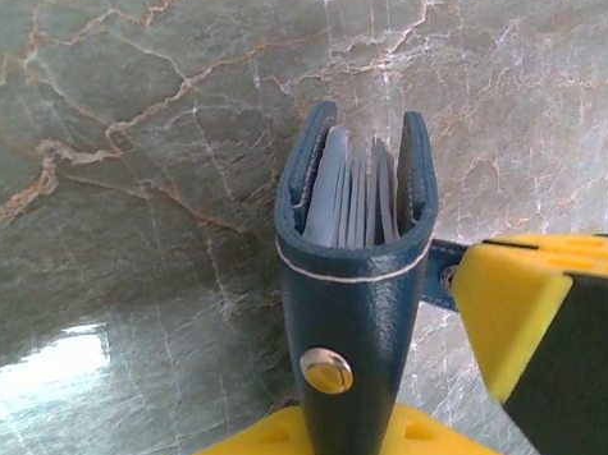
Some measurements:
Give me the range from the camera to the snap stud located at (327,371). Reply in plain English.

The snap stud located at (327,371) lies at roughly 5.9 centimeters from the camera.

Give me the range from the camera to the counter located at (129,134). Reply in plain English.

The counter located at (129,134) lies at roughly 10.2 centimeters from the camera.

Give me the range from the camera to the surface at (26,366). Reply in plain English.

The surface at (26,366) lies at roughly 10.1 centimeters from the camera.

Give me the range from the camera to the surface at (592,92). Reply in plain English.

The surface at (592,92) lies at roughly 22.4 centimeters from the camera.

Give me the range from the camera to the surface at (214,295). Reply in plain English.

The surface at (214,295) lies at roughly 12.4 centimeters from the camera.

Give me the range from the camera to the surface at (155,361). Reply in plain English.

The surface at (155,361) lies at roughly 11.9 centimeters from the camera.

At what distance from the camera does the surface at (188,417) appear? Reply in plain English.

The surface at (188,417) has a depth from the camera of 12.9 centimeters.

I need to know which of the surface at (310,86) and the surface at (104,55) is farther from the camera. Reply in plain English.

In this photo, of the surface at (310,86) and the surface at (104,55), the more distant one is the surface at (310,86).

